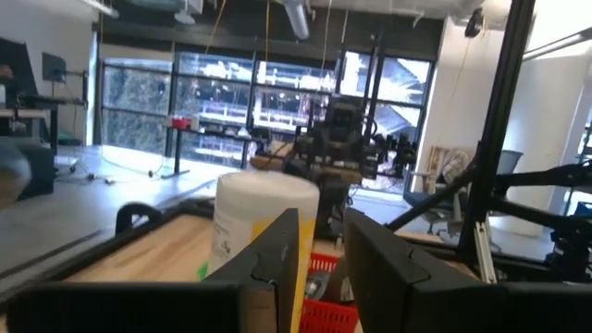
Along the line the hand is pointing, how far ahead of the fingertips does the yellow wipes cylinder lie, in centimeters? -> 15.1 centimeters along the approach axis.
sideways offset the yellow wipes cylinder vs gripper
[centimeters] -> 4.9 centimeters to the left to line up with the yellow wipes cylinder.
